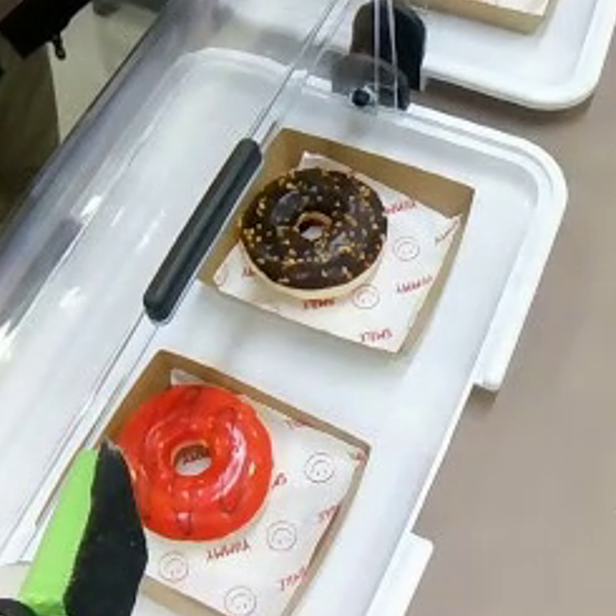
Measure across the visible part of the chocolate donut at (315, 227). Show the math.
Actual size ≈ 9.3 cm
Edge pixels: (267, 279), (363, 183)
Size in pixels = √((363 - 267)² + (279 - 183)²) = 136 px
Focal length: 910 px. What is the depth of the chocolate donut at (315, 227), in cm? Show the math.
Depth = focal length · actual size / size in pixels = 910 · 9.3 / 136 = 62.2 cm
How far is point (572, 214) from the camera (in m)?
0.64
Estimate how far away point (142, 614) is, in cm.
46.2
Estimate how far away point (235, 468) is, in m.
0.50
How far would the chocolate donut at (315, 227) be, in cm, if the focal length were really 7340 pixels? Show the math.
Depth = focal length · actual size / size in pixels = 7340 · 9.3 / 136 = 501.9 cm
